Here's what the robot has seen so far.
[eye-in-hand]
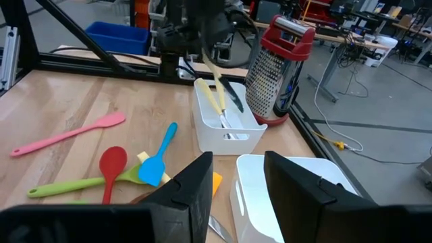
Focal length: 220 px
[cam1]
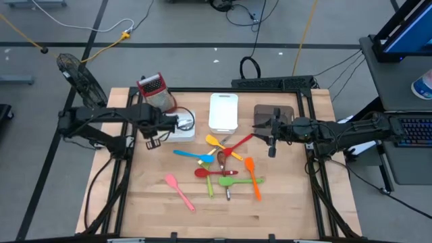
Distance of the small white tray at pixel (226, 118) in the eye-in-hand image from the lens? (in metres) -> 0.5 m
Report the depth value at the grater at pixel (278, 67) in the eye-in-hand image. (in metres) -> 0.5 m
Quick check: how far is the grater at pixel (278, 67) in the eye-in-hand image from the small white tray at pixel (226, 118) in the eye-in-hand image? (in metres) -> 0.2 m
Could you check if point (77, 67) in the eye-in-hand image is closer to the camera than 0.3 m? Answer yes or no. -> no
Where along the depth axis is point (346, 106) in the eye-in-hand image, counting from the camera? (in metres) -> 3.0 m
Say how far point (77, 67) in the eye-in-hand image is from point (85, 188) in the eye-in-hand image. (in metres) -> 0.4 m
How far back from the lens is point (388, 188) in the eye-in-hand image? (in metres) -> 1.8 m
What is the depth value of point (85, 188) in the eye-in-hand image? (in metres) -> 0.3 m
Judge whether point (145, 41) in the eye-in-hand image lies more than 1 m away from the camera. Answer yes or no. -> yes
